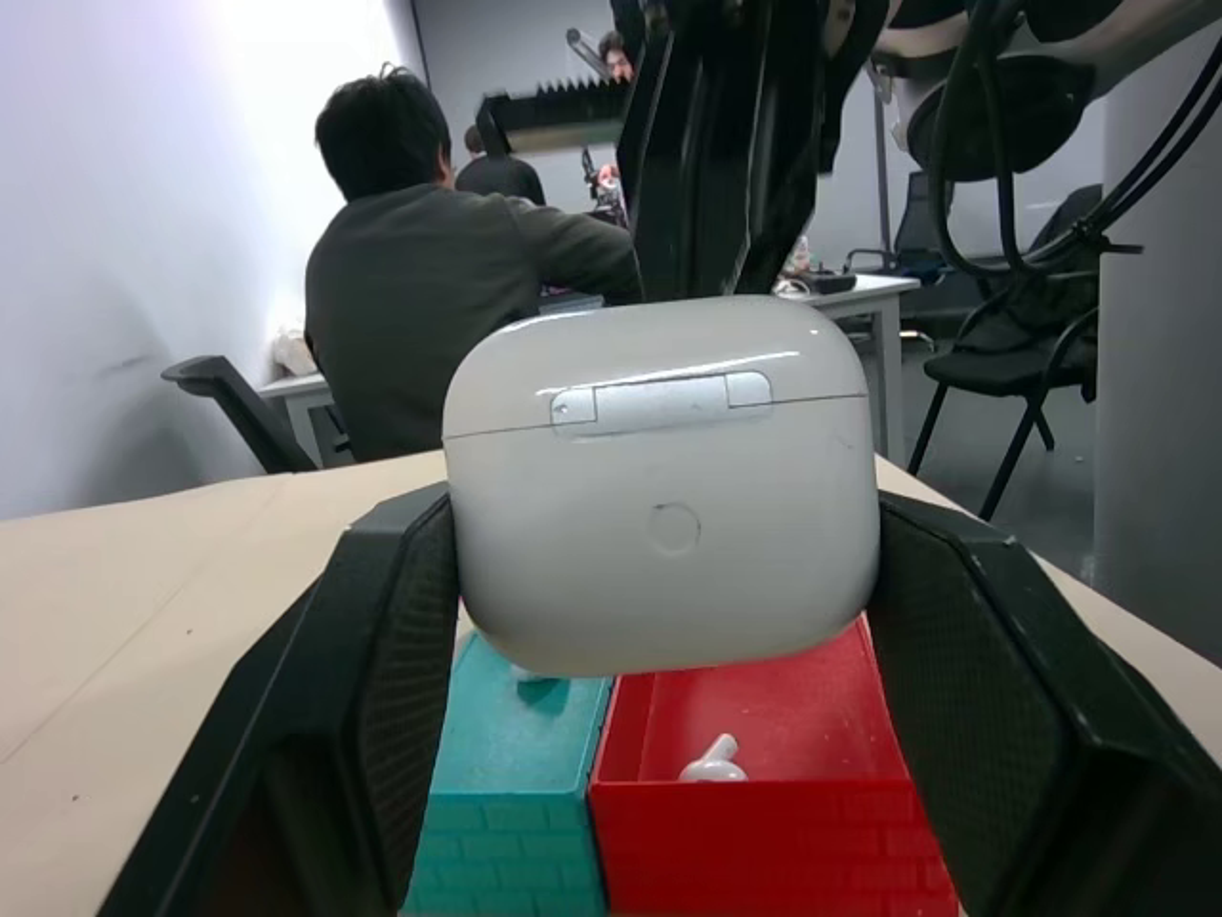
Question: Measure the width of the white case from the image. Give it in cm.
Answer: 5.0 cm

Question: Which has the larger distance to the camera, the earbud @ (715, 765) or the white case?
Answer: the earbud

